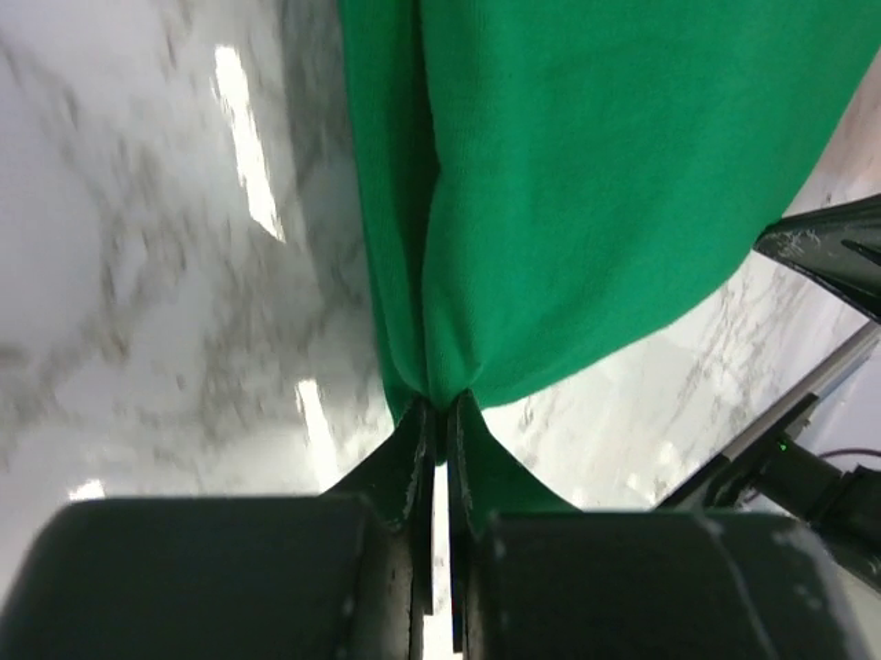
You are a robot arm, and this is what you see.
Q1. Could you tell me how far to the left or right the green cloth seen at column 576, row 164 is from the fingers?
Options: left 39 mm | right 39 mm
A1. right 39 mm

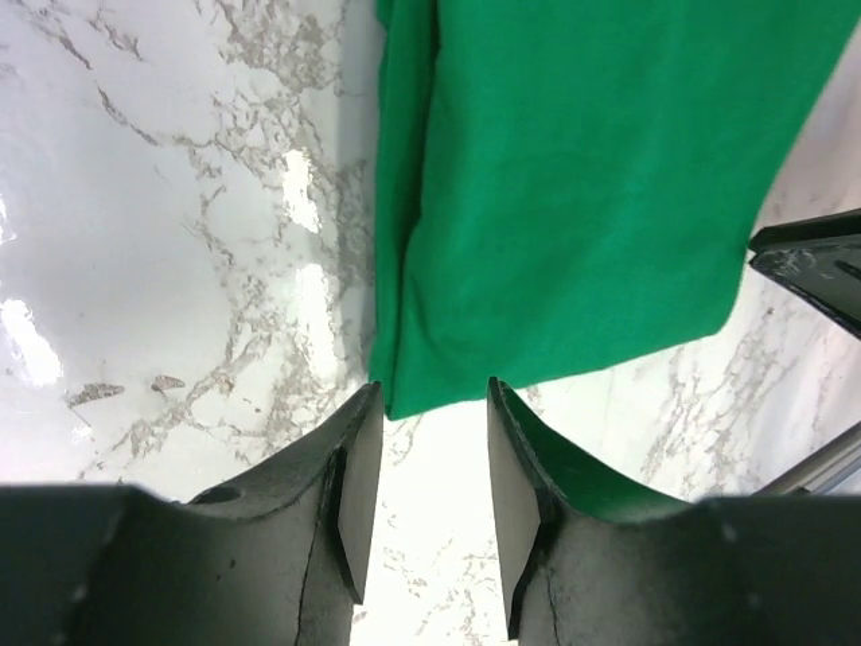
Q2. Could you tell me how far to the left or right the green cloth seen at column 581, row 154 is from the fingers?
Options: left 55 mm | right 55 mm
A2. right 55 mm

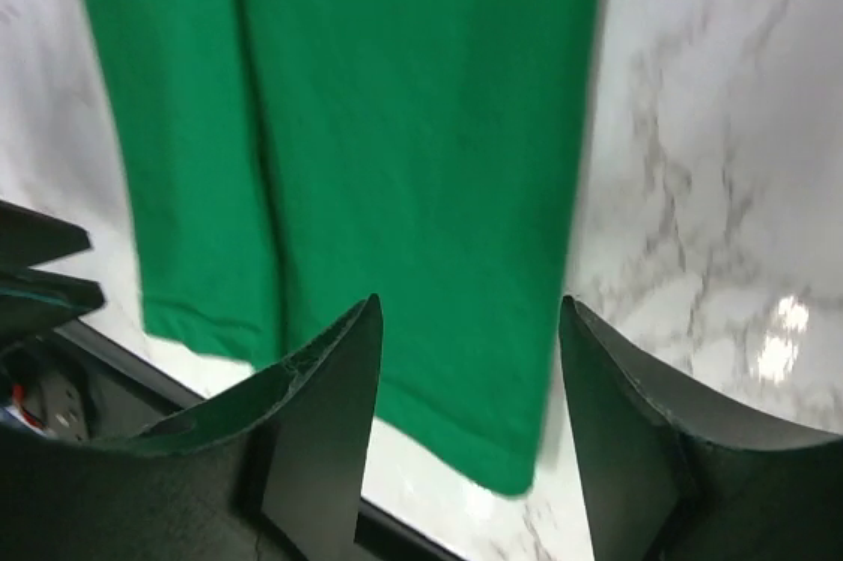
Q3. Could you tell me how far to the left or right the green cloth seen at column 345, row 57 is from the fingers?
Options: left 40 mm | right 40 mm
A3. left 40 mm

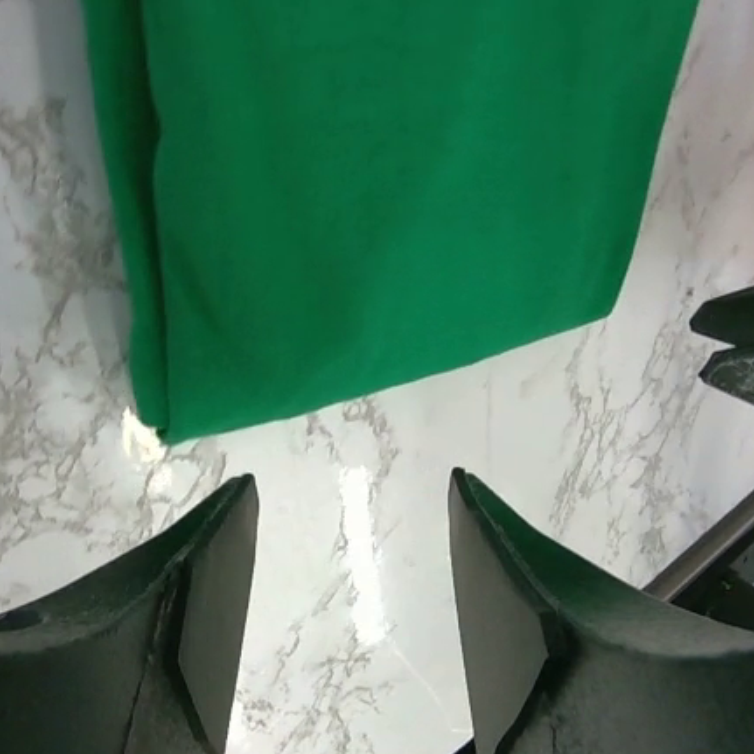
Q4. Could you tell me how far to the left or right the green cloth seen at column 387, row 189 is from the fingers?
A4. right 10 mm

